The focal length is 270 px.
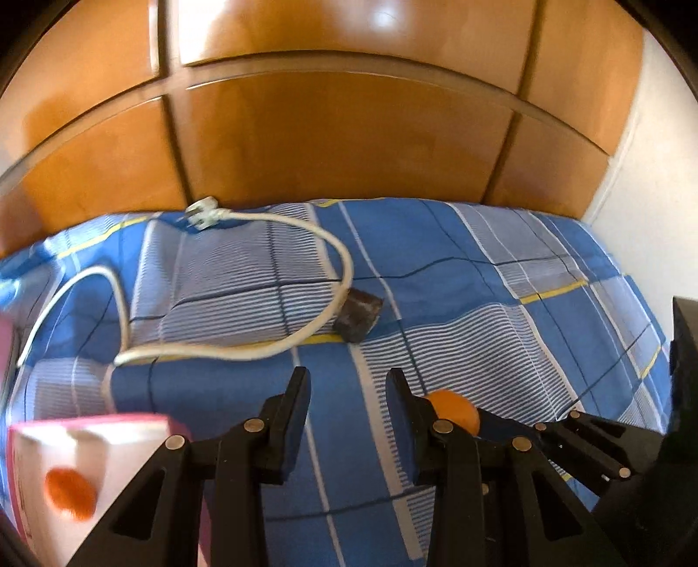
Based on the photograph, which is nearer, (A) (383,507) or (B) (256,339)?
(A) (383,507)

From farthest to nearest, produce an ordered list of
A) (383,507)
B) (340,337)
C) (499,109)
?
(499,109) > (340,337) > (383,507)

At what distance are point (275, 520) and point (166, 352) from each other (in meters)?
0.111

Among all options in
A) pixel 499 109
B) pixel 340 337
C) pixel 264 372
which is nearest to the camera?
pixel 264 372

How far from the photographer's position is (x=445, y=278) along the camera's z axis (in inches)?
8.25

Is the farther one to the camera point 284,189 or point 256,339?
point 284,189

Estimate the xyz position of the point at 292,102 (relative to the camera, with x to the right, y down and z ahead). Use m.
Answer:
(-0.049, -0.183, 0.189)

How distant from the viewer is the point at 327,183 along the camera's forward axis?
268mm

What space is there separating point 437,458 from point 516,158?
1.299ft

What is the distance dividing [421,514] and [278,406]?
0.108m

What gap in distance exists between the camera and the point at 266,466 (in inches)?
2.50

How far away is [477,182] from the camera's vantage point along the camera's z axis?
1.021ft

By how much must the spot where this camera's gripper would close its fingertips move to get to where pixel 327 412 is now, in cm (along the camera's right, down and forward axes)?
(-1.1, 2.8, 1.5)

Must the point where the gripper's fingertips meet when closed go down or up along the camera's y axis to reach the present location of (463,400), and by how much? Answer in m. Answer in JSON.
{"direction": "down", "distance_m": 0.020}

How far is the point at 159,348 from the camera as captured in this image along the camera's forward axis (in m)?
0.123

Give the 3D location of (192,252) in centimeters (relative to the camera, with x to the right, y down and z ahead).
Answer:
(-13.9, -4.6, 21.0)

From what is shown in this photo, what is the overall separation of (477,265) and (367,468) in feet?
0.635

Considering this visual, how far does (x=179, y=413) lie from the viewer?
0.420 feet

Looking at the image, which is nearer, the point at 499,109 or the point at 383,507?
the point at 383,507

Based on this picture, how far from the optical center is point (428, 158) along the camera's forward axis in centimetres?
26.9

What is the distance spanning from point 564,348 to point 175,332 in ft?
1.061

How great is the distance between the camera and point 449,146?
260mm

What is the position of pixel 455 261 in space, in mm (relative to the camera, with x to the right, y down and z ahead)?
(95, -37, 218)

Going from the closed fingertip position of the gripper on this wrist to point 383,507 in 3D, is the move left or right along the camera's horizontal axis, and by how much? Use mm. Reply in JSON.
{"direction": "right", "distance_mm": 20}

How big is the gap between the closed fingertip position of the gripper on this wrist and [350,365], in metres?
0.034

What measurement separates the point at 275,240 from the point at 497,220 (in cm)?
26.9

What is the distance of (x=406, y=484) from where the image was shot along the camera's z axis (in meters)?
0.124
